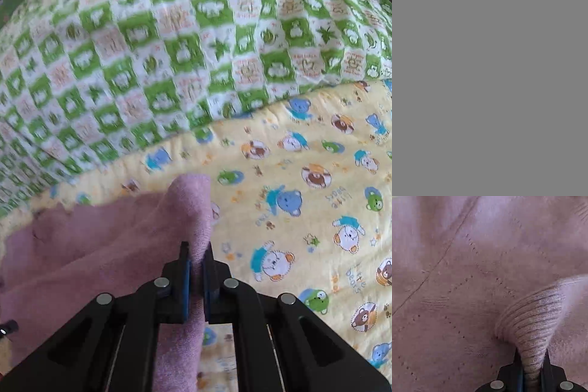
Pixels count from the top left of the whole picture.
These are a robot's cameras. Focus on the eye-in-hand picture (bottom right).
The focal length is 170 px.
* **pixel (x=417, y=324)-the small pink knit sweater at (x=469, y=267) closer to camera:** pixel (x=417, y=324)
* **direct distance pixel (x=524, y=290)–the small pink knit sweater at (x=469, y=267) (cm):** 5.3
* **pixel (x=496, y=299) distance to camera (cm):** 13.5
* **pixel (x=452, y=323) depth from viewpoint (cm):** 12.7
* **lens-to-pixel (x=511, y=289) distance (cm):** 13.9
